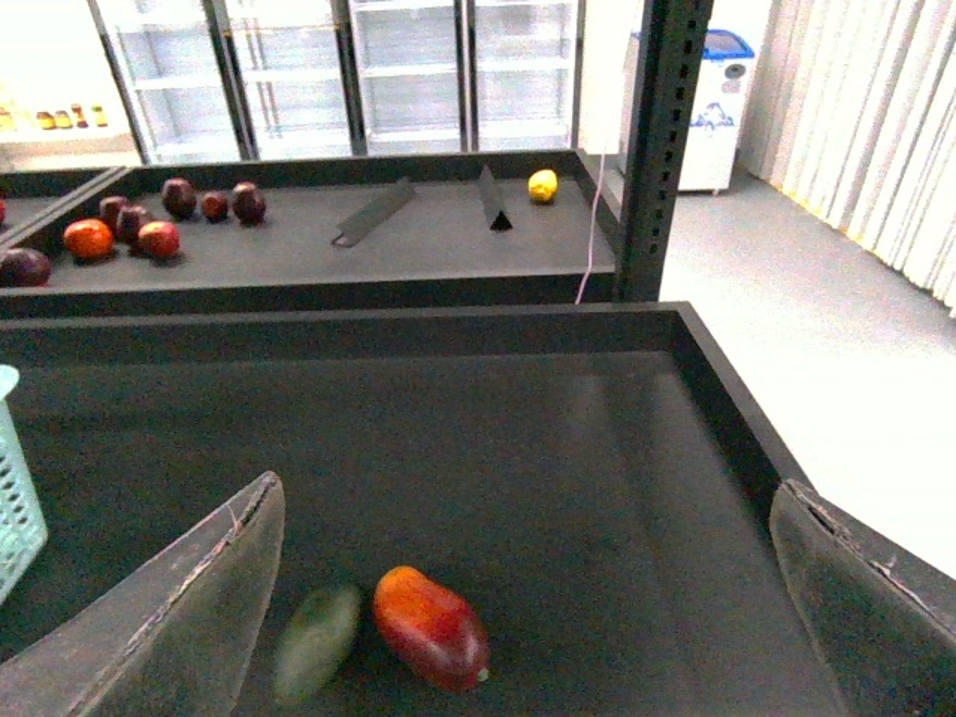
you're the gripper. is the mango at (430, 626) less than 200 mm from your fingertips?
No
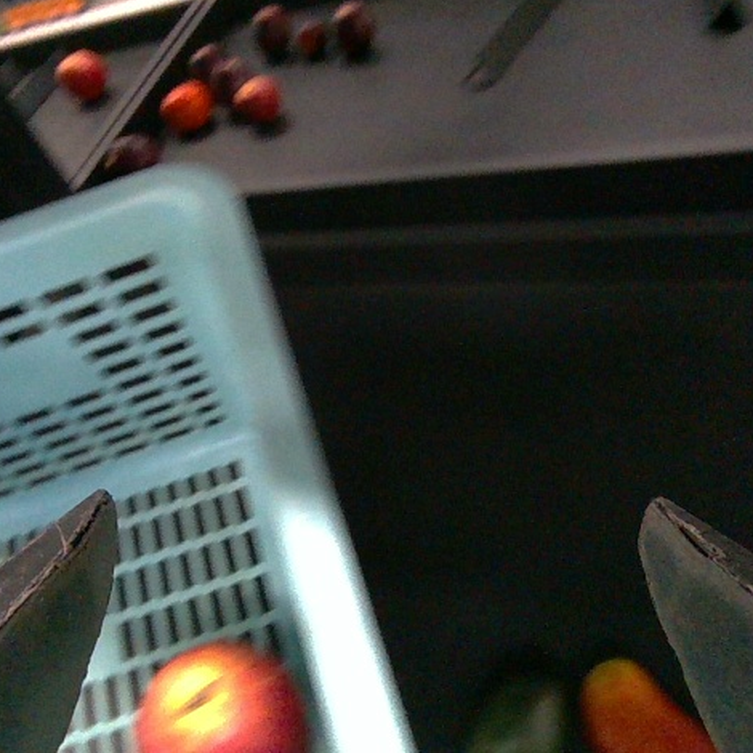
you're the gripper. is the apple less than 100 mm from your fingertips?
No
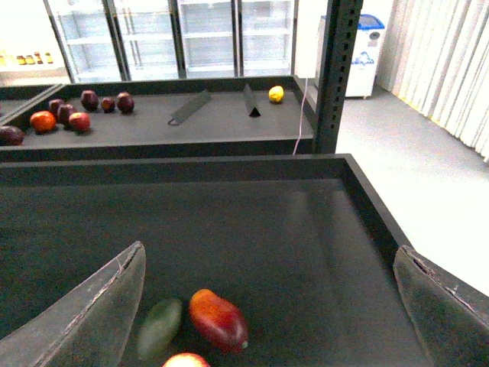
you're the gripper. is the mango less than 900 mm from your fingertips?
Yes
